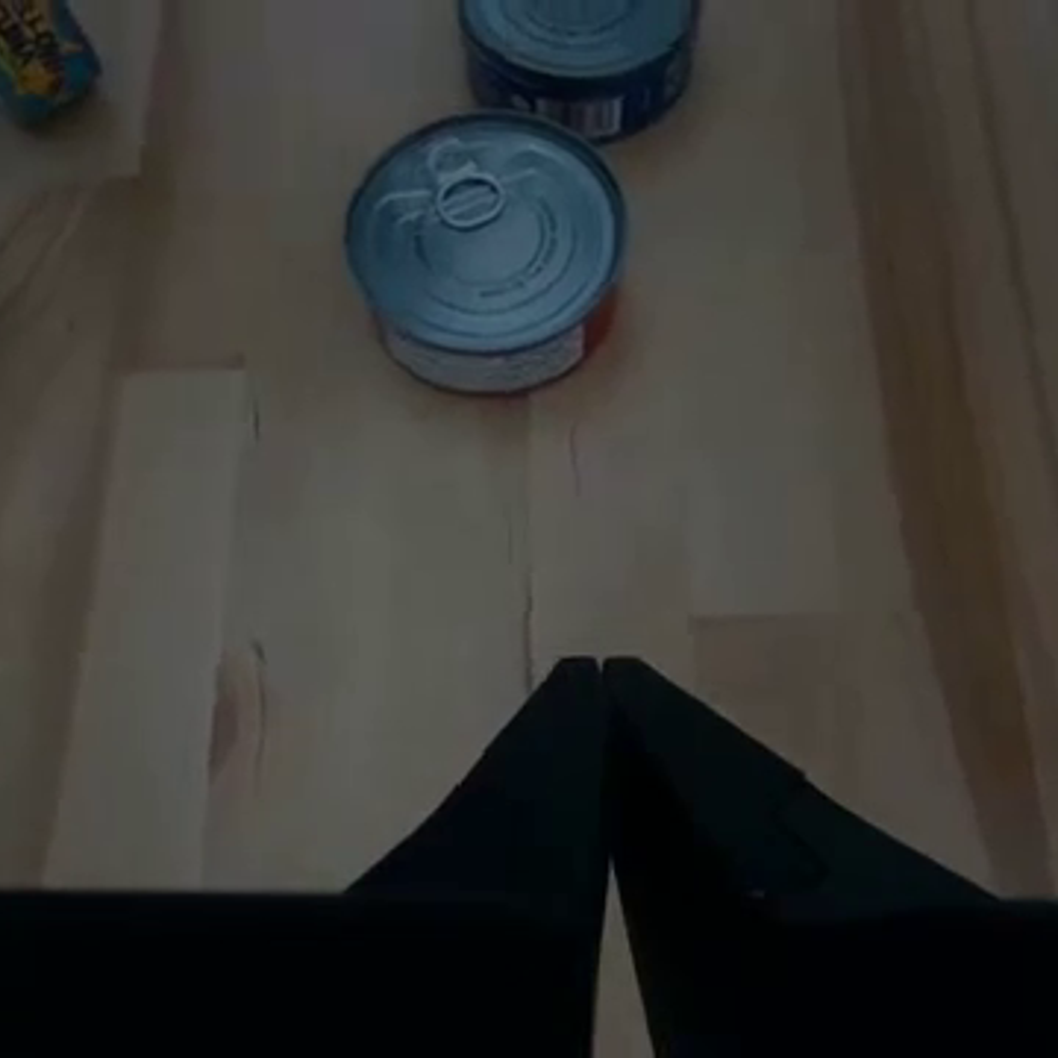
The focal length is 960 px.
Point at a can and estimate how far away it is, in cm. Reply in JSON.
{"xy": [489, 224], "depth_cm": 29.0}
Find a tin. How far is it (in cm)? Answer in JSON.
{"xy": [30, 86], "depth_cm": 33.1}
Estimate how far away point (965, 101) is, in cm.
33.6
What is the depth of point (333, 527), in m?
0.294
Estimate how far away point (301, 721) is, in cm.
27.6
